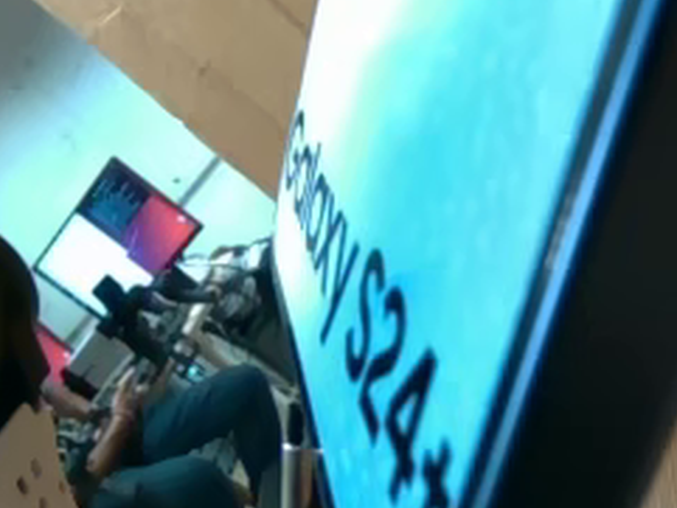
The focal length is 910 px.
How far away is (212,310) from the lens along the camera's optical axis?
2.97m

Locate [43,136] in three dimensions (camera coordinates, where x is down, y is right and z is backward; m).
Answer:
(-0.484, -1.221, -3.778)

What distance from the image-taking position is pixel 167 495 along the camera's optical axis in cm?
201.2

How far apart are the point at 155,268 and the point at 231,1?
6.753ft

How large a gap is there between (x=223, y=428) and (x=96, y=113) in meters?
1.95

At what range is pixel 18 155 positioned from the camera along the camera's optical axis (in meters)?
3.80

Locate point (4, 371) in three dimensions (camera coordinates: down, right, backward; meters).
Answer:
(0.043, -0.123, -0.329)

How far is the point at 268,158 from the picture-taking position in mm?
871

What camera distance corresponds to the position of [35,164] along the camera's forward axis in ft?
12.45

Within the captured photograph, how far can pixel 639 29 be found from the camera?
3.2 centimetres

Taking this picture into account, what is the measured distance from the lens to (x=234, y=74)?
2.770 feet

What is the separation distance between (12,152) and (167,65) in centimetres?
319.2

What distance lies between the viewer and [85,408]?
95.77 inches

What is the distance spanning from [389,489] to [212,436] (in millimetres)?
2251

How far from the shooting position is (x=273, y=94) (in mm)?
847

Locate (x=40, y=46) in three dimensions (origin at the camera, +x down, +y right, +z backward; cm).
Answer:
(-83.7, -120.7, -372.1)
